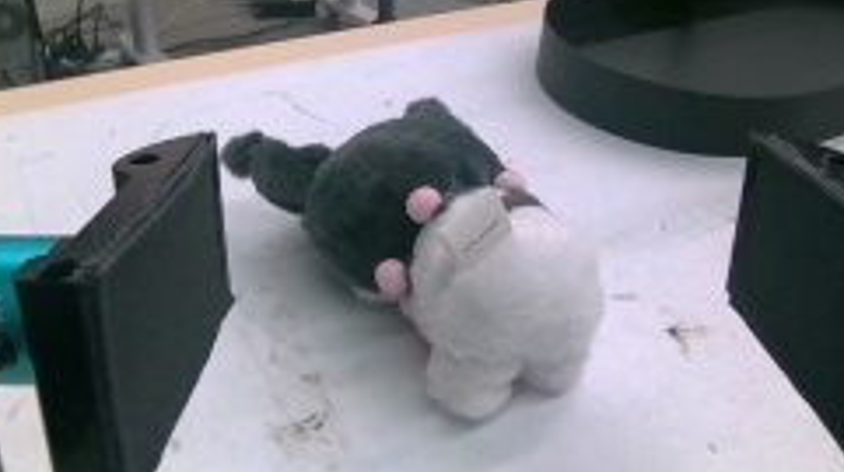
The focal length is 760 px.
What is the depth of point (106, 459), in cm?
7.5
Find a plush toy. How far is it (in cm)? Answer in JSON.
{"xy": [436, 236], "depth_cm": 20.1}
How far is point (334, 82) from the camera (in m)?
0.389
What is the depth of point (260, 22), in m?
2.164
